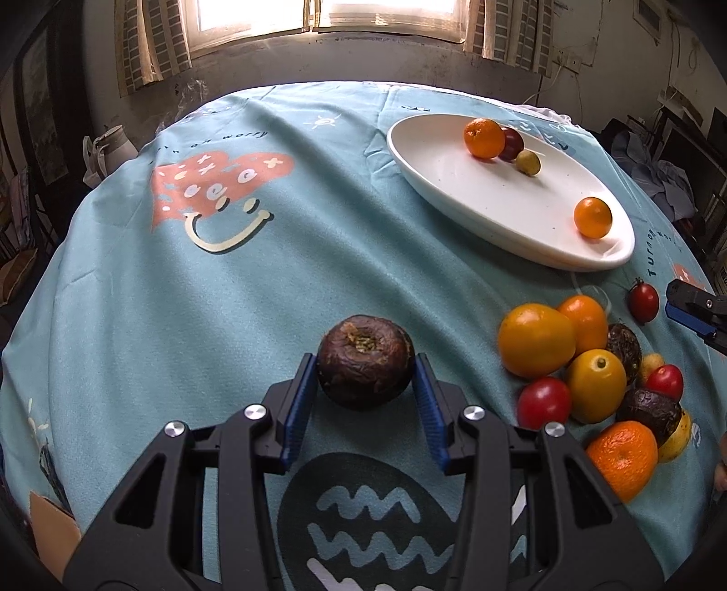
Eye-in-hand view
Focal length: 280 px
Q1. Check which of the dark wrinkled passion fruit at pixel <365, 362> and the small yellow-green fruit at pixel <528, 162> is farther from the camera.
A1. Of the dark wrinkled passion fruit at pixel <365, 362> and the small yellow-green fruit at pixel <528, 162>, the one farther from the camera is the small yellow-green fruit.

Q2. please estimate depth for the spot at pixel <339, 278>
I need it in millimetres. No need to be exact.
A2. The spot at pixel <339, 278> appears at a camera distance of 157 mm.

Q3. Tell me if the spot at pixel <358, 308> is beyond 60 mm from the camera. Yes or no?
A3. Yes

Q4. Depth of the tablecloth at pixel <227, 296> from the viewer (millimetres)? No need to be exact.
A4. The camera is separated from the tablecloth at pixel <227, 296> by 147 mm.

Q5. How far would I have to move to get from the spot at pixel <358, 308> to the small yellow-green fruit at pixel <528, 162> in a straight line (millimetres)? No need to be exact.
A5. The distance from the spot at pixel <358, 308> to the small yellow-green fruit at pixel <528, 162> is 249 mm.

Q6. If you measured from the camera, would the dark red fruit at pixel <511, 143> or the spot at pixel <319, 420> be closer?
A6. Of the spot at pixel <319, 420> and the dark red fruit at pixel <511, 143>, the one nearer the lens is the spot at pixel <319, 420>.

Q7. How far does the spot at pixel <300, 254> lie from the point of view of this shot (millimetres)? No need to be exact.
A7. The distance from the camera to the spot at pixel <300, 254> is 167 mm.

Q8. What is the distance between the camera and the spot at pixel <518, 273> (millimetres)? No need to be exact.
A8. The distance between the camera and the spot at pixel <518, 273> comes out to 165 mm.

